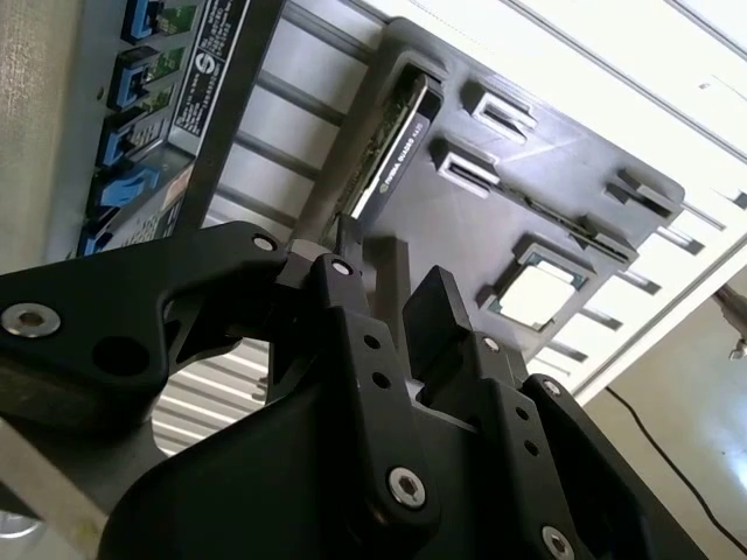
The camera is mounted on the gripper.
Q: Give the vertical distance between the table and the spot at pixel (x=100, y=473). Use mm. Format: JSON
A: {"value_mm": 253}
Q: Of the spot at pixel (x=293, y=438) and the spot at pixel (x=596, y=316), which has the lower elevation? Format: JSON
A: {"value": "spot at pixel (x=596, y=316)"}
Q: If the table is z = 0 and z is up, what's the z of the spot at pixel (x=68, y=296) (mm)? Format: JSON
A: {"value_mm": 233}
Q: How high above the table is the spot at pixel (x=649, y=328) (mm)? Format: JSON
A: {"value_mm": 0}
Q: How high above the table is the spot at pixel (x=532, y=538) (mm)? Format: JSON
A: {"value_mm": 254}
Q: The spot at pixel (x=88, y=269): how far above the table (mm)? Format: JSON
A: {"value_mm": 226}
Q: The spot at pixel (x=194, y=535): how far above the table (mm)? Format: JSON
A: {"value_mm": 261}
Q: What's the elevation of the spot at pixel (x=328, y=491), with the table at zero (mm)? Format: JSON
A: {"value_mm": 250}
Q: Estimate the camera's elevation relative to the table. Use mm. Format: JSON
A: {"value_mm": 288}
